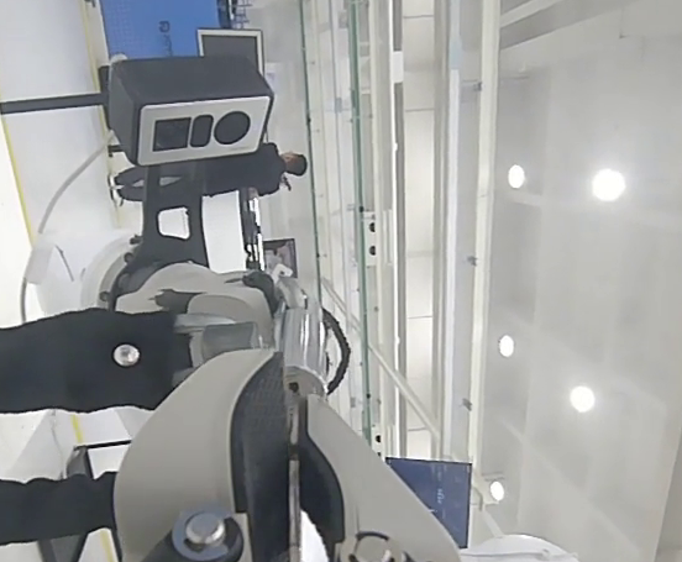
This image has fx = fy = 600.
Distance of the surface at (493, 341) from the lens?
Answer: About 622.6 centimeters
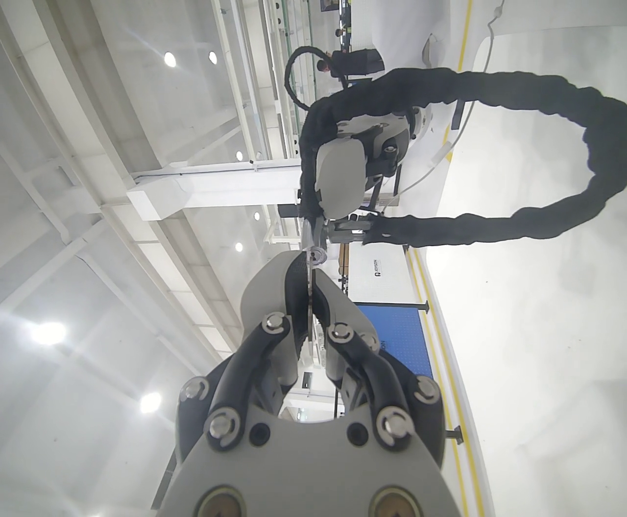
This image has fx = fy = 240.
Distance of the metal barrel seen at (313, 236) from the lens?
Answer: About 16.8 centimeters
